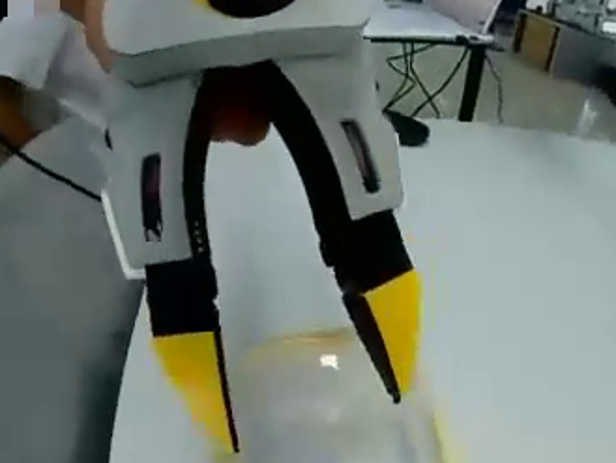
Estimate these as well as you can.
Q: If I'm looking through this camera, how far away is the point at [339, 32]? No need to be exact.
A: Roughly 4 inches.
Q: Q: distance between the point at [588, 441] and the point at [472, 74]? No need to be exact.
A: My estimate is 30 inches.
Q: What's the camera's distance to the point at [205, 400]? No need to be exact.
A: Maybe 5 inches.
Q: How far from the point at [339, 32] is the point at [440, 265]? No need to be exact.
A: Estimated: 11 inches.
